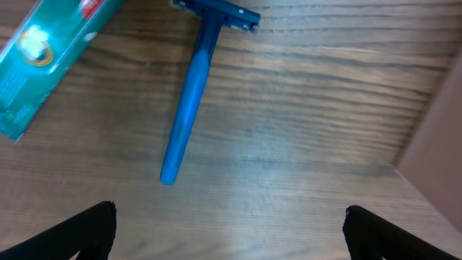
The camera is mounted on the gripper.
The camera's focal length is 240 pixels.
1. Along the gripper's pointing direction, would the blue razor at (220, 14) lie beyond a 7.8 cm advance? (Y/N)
N.
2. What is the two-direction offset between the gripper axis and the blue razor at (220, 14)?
0.4 cm left, 7.3 cm up.
